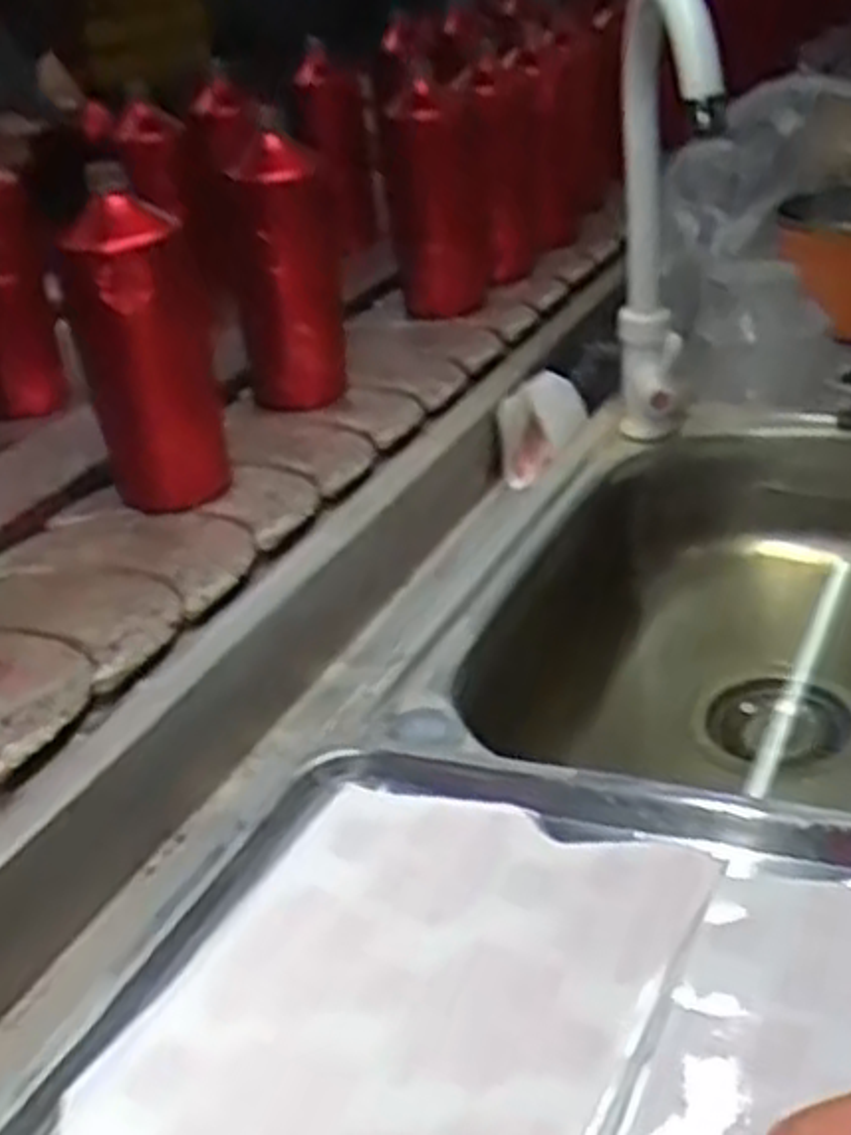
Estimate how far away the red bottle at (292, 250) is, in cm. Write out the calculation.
Endpoints: (269, 126), (302, 412)
Physical size ≈ 21.2 cm
Size in pixels = √((302 − 269)² + (412 − 126)²) = 288 px
Focal length ≈ 1260 px
Distance from the camera = focal length × physical size / size in pixels = 1260 × 21.2 / 288 = 92.8 cm
